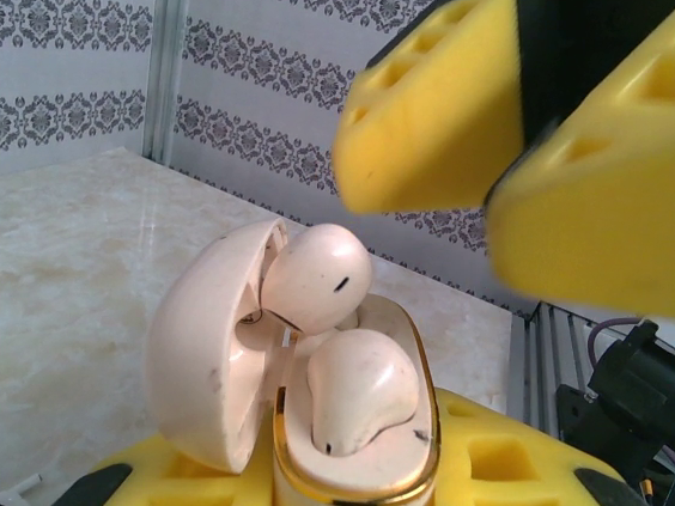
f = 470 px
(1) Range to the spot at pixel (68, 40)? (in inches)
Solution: ~25.6 in.
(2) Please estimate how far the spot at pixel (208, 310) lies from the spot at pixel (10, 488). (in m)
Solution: ~0.324 m.
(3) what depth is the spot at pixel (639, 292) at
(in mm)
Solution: ~60 mm.
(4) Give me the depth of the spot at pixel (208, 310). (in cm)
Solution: ~6.7 cm.
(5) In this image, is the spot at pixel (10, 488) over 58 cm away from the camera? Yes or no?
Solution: No.
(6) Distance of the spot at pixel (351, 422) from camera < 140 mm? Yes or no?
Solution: Yes.
